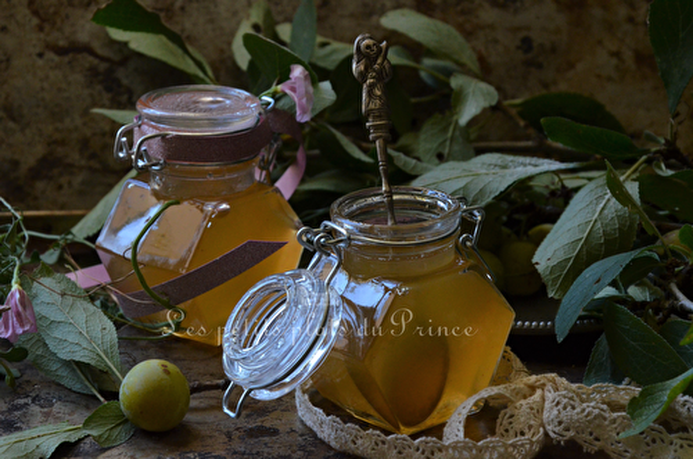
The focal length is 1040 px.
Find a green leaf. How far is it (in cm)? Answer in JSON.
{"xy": [487, 175], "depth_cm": 49.8}
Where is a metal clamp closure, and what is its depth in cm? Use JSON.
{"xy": [142, 149], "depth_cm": 47.4}
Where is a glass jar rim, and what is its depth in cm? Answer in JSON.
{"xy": [408, 212], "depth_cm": 42.3}
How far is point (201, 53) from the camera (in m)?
0.647
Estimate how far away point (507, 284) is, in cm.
50.1
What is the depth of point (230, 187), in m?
0.477
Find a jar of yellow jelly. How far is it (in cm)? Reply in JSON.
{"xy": [376, 315], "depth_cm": 38.6}
